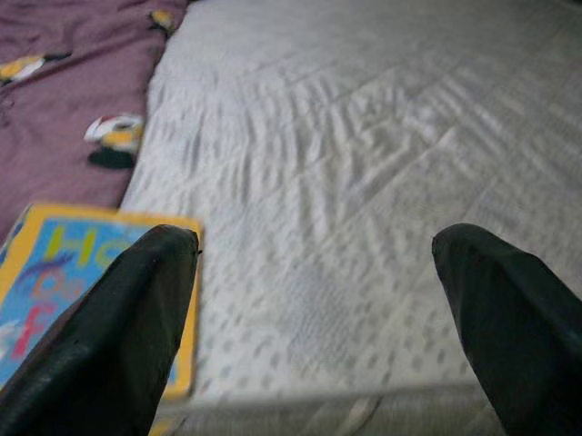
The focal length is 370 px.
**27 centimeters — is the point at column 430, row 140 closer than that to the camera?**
No

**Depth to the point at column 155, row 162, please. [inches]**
Roughly 19 inches from the viewpoint.

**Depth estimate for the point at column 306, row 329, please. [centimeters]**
31 centimeters from the camera.

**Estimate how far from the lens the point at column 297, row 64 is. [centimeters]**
74 centimeters, roughly.

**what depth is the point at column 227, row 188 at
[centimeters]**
I'd say 45 centimeters.

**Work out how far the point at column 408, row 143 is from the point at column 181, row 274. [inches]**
~20 inches

